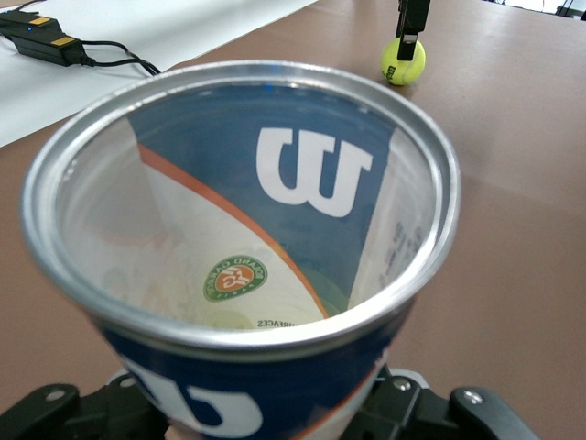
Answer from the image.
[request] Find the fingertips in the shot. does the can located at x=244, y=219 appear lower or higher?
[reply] higher
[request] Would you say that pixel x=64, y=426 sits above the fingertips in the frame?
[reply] no
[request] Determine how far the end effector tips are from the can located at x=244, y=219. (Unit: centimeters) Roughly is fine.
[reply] 7
